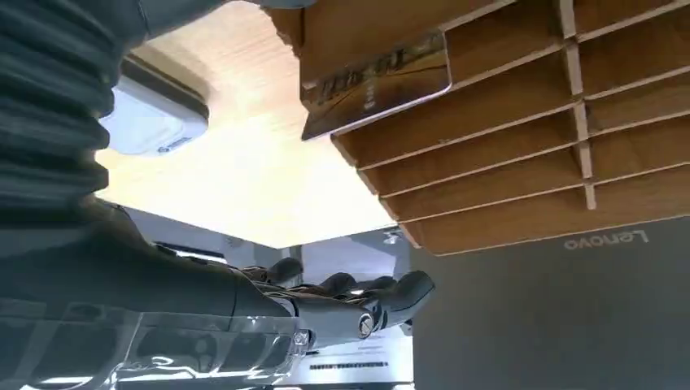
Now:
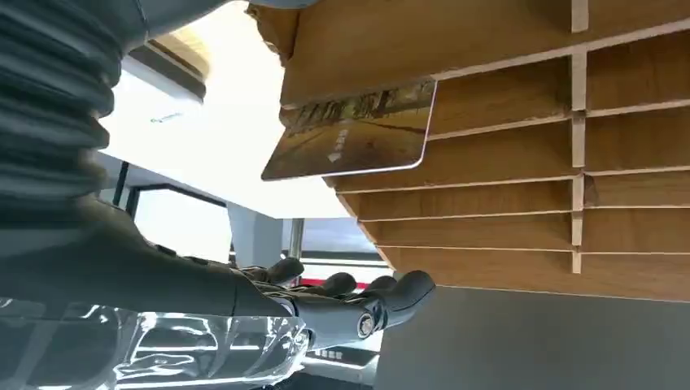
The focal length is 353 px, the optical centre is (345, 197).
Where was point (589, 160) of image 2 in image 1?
[586, 85]
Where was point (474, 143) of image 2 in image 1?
[479, 96]
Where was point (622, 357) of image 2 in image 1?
[645, 299]
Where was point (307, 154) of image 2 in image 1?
[341, 111]
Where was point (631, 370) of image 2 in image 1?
[657, 309]
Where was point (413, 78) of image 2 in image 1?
[423, 32]
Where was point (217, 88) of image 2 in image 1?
[220, 112]
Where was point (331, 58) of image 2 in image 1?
[342, 35]
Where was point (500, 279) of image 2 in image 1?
[521, 230]
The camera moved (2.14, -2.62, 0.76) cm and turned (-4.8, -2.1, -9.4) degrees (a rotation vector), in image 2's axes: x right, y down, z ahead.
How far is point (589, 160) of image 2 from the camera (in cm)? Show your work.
Same point in image 1: (586, 85)
Lens distortion: small
Corrected for the turn = (586, 85) rotated by (4.8, 2.1, 9.4) degrees = (631, 93)
Shift in y = 93 − 160 = -67 px
Pixels from centre = 93 − 197 = -104 px
Depth = (focal length × move down − pixels from centre × move ahead) / shift = (353 × (-2.62) − (-104) × 0.76) / (-67) = (-924.86 − (-79.04)) / (-67) = -845.82 / (-67) = 12.6 cm
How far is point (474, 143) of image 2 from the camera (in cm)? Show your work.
Same point in image 1: (479, 96)
Lens distortion: small
Corrected for the turn = (479, 96) rotated by (4.8, 2.1, 9.4) degrees = (516, 87)
Shift in y = 87 − 143 = -56 px
Pixels from centre = 87 − 197 = -110 px
Depth = (focal length × move down − pixels from centre × move ahead) / shift = (353 × (-2.62) − (-110) × 0.76) / (-56) = (-924.86 − (-83.6)) / (-56) = -841.26 / (-56) = 15.0 cm
